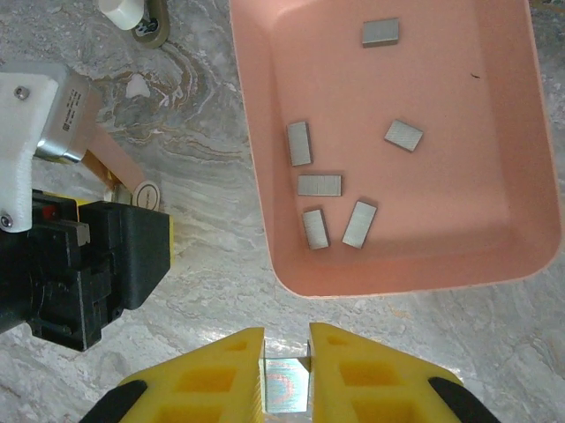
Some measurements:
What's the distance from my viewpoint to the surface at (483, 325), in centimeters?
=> I'd say 18.9 cm.
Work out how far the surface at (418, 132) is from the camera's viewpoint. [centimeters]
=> 18.9 cm or so.
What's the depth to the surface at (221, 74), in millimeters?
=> Around 232 mm.
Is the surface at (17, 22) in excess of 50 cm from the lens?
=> No
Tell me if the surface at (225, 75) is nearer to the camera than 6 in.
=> No
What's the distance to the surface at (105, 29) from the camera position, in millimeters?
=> About 260 mm.
